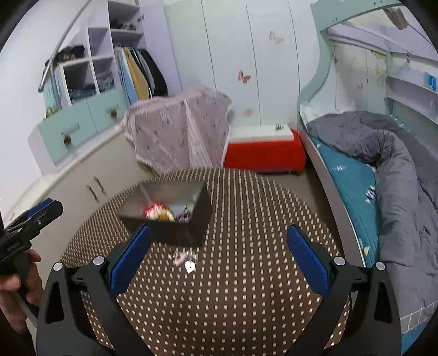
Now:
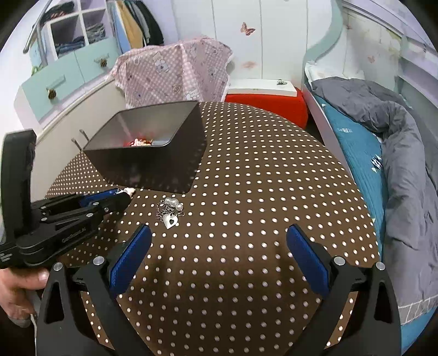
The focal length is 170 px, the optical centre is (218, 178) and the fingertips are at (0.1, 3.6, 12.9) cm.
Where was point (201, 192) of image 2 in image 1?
[211, 248]
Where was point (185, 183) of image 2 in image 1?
[199, 241]
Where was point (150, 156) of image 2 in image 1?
[174, 227]
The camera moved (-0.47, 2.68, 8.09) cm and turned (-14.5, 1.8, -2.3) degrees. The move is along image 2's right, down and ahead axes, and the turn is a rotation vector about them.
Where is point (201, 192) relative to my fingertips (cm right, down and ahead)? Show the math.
Match in image 1: (211, 248)
Lens distortion: small
Without the rotation = (211, 248) rotated by (14.5, -1.8, 2.3) degrees = (204, 201)
Parallax in y = 201 − 192 = 9 px, too small to triangulate
Estimated depth ≈ 18.5 cm
Right of the camera = (x − centre x) × depth ÷ focal length = (201 − 218) × 18.5 ÷ 170 = -1.9 cm
Down from the camera = (y − centre y) × depth ÷ focal length = (192 − 178) × 18.5 ÷ 170 = 1.5 cm
Offset = (right, down, depth) − fingertips = (-1.9, 1.5, 18.5) − (0.1, 3.6, 12.9) = (-2.0, -2.1, 5.6) cm
Would the fingertips close on that exact spot? no
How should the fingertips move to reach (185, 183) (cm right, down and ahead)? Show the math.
Match in image 1: (199, 241)
Lens distortion: too large to triangulate
Estimated depth ≈ 18.3 cm
Right of the camera = (x − centre x) × depth ÷ focal length = (185 − 218) × 18.3 ÷ 170 = -3.6 cm
Down from the camera = (y − centre y) × depth ÷ focal length = (183 − 178) × 18.3 ÷ 170 = 0.5 cm
Offset = (right, down, depth) − fingertips = (-3.6, 0.5, 18.3) − (0.1, 3.6, 12.9) = (-3.7, -3.1, 5.4) cm
Would the fingertips close on that exact spot? no
